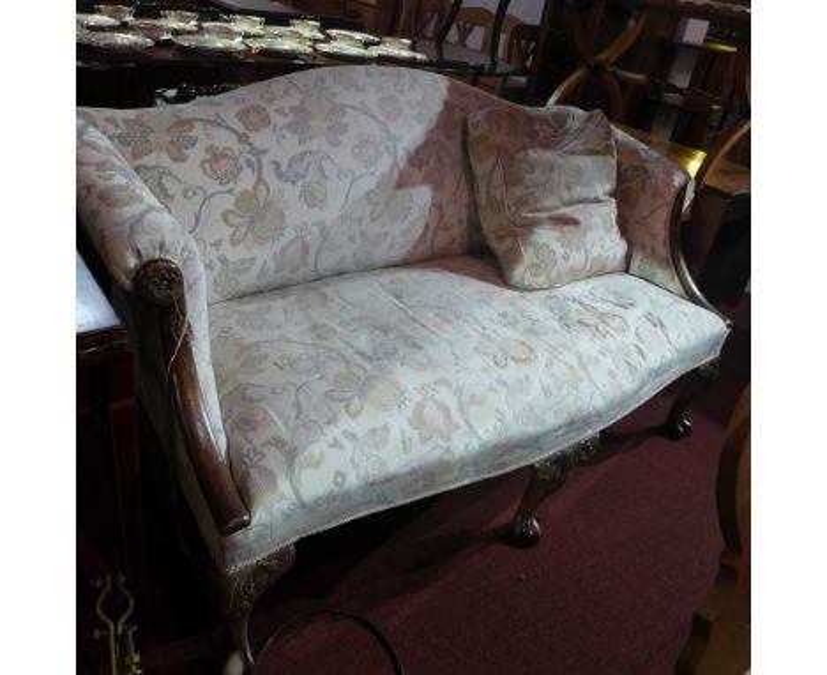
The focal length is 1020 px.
Compute the real length of the sofa armrest located at x=175, y=301.
Approx. 0.79 m
The throw pillow — how wide is it in reality?
Approx. 0.48 m
What's the distance from my viewpoint to the sofa seat cushion?
Approx. 2.18 m
what's the real distance the throw pillow located at x=546, y=193 to the sofa seat cushion located at x=426, y=384
Approx. 0.74 m
Given the sofa backrest and the sofa armrest located at x=175, y=301, return the one closer to the camera.
The sofa armrest
